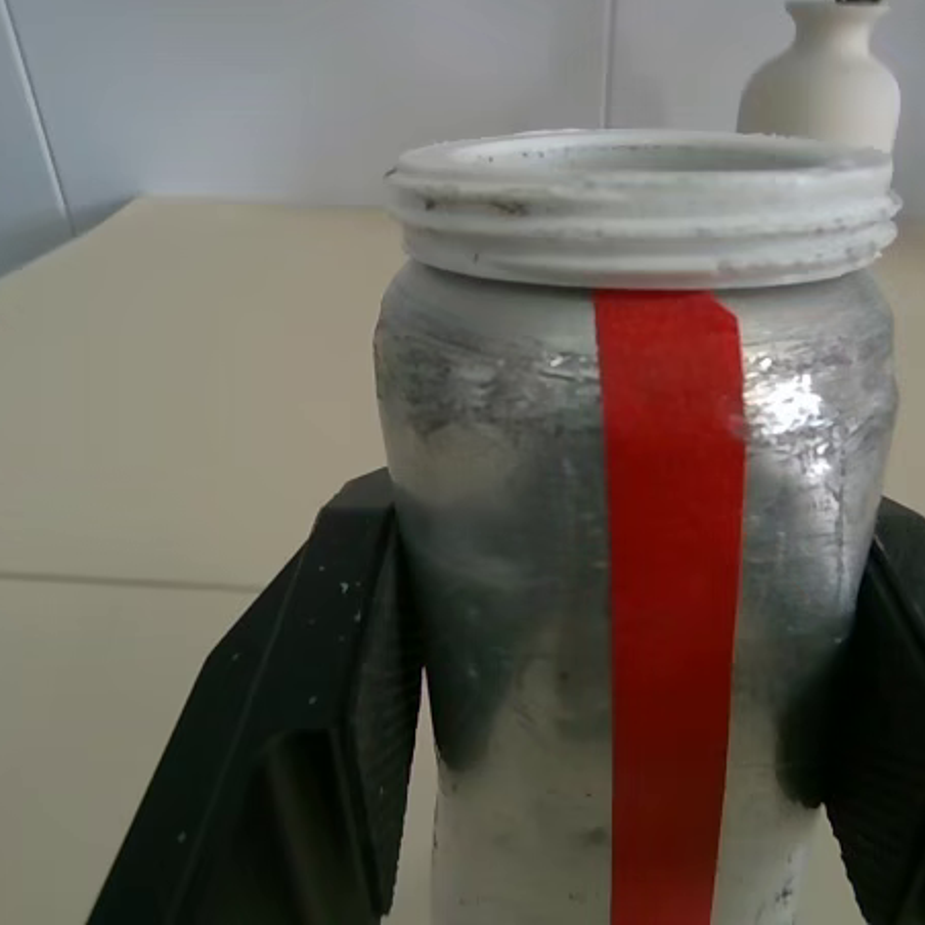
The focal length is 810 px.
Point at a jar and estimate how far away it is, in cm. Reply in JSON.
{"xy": [504, 516], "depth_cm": 6.3}
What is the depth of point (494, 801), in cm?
7.5
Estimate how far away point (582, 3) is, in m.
0.554
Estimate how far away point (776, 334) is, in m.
0.060
